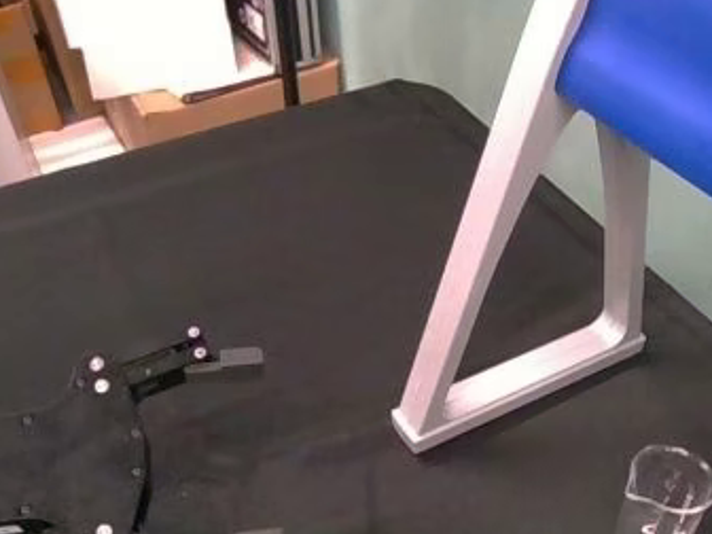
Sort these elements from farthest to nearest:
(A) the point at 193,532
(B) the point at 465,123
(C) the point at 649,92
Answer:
(B) the point at 465,123 → (A) the point at 193,532 → (C) the point at 649,92

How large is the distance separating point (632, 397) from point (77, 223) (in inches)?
16.07

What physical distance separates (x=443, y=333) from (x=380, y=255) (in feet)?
0.58

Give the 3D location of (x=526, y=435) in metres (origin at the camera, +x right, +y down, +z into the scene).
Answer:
(0.095, 0.094, 0.461)

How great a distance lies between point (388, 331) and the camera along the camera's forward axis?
0.53 m

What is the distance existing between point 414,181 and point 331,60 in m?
1.08

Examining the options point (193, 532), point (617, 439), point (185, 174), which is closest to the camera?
point (193, 532)

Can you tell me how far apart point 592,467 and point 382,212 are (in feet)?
0.83

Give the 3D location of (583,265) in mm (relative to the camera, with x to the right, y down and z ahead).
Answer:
(155, 0, 570)

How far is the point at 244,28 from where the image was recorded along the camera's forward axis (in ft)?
5.53

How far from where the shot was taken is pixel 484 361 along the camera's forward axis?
0.51m

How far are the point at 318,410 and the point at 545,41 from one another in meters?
0.24

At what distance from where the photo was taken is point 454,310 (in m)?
0.40

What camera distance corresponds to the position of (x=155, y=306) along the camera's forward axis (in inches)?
21.71

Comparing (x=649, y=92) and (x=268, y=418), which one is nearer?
(x=649, y=92)

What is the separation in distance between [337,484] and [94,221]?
29.8 cm

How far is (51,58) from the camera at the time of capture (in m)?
2.05

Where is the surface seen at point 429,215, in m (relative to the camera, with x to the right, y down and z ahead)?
(0.054, -0.038, 0.618)

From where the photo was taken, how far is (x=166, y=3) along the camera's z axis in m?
1.56

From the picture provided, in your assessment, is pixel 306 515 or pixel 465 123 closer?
pixel 306 515

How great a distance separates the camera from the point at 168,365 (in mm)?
346

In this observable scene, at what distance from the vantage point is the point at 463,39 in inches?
48.17
